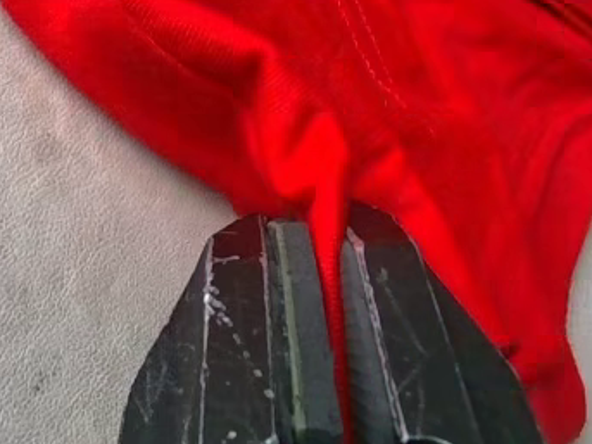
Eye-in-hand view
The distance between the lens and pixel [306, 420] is 6.0 centimetres.
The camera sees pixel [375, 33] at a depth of 14.2 centimetres.
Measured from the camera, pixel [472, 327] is 7.0 centimetres away.
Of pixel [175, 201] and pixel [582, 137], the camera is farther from pixel [582, 137].
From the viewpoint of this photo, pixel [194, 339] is 6.6 centimetres away.
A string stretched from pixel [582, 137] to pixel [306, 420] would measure 16.0 centimetres.
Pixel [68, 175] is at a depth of 9.7 centimetres.
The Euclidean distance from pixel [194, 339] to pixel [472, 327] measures 2.8 centimetres.
